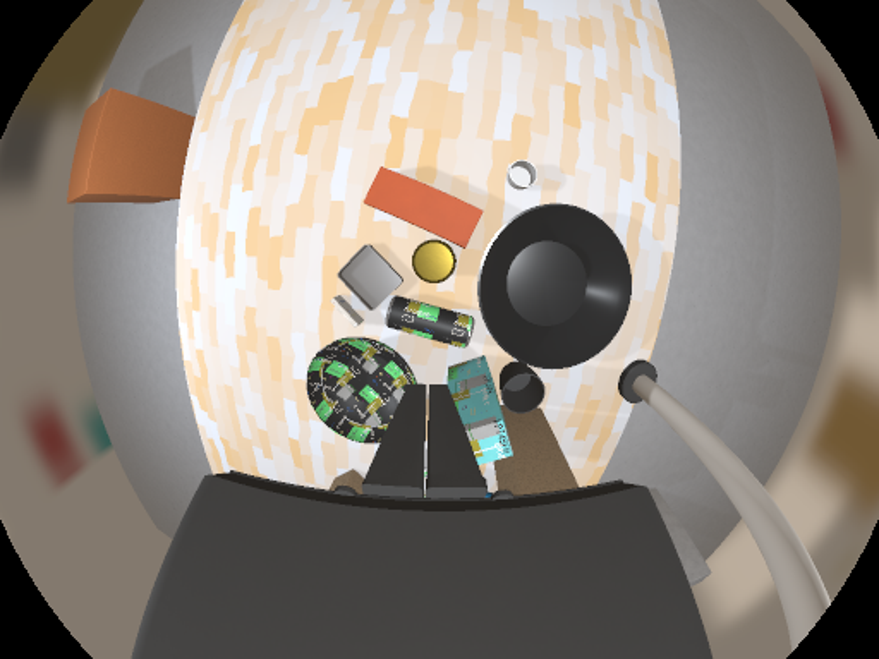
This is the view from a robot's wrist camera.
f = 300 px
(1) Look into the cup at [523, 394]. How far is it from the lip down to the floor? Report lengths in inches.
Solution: 3
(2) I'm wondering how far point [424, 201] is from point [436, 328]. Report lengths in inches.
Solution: 7
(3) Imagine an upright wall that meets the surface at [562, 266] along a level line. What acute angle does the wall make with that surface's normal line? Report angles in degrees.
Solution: 0
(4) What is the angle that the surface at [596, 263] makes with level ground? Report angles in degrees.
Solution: 49
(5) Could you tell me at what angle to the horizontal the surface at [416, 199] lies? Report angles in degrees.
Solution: 0
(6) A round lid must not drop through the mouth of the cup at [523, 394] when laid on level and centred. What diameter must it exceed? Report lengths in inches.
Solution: 3
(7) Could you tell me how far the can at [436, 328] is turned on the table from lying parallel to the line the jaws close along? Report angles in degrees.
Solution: 14
